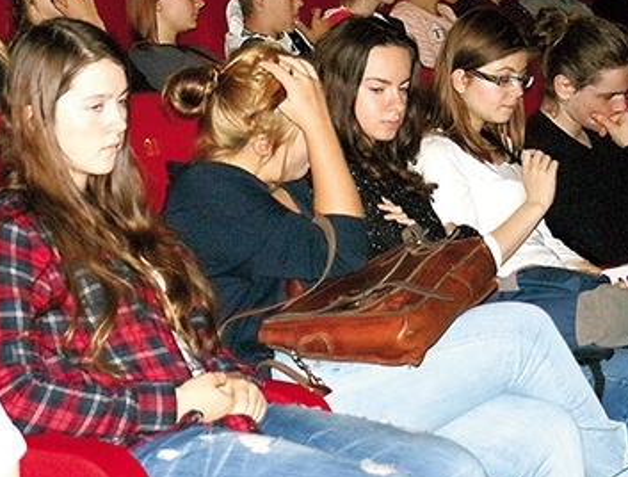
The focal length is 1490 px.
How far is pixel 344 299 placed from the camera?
2.20 m

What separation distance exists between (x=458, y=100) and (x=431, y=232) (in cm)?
37

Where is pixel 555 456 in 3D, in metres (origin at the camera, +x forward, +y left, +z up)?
(2.26, -0.37, -0.33)

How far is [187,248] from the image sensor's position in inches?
84.2

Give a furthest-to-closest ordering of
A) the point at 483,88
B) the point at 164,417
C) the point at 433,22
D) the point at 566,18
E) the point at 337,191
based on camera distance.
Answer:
the point at 433,22 → the point at 566,18 → the point at 483,88 → the point at 337,191 → the point at 164,417

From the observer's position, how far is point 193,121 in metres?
2.59

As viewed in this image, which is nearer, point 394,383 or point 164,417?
point 164,417

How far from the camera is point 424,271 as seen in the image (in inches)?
89.8

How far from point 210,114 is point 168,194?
14cm

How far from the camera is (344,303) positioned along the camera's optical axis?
220 cm

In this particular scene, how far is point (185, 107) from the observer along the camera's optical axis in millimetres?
2323

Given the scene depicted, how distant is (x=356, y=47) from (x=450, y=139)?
1.28ft

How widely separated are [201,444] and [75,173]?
40 cm

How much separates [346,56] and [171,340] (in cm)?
76

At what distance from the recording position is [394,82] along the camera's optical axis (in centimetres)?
258

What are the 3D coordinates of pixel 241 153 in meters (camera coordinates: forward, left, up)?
(2.27, 0.11, 0.13)

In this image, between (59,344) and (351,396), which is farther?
(351,396)

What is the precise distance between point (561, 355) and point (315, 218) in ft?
1.51

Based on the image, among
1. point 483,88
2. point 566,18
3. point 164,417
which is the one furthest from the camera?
point 566,18

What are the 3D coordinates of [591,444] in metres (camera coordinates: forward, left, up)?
(2.39, -0.44, -0.33)

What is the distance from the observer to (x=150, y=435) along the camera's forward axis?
193 cm

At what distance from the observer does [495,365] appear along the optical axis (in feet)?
7.63

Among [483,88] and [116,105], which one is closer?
[116,105]
